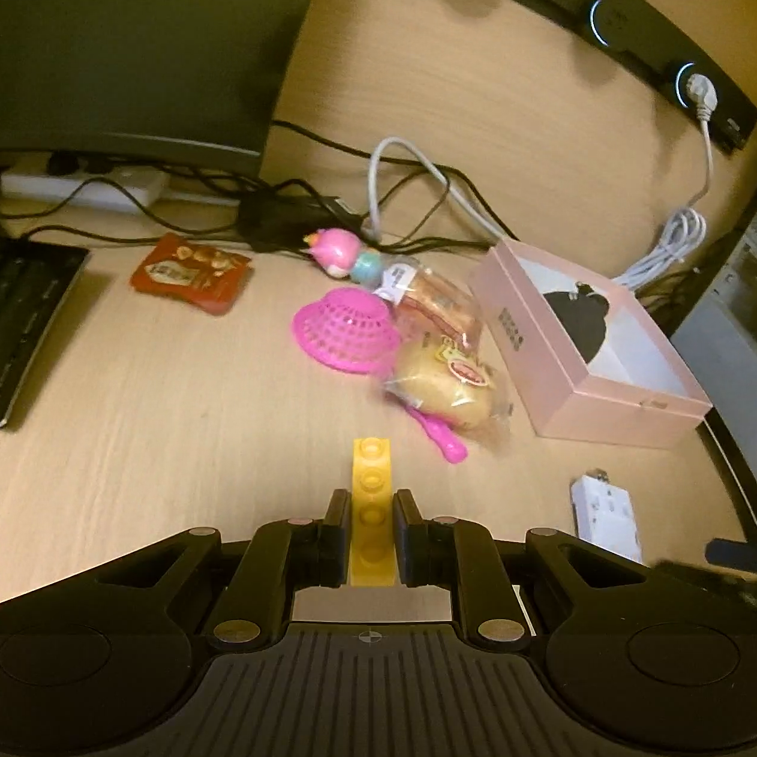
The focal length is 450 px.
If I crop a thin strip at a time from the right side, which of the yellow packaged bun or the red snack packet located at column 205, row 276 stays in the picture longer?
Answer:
the red snack packet
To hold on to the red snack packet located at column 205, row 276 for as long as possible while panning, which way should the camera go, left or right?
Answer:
left
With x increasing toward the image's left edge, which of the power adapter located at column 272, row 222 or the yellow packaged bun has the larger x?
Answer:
the power adapter
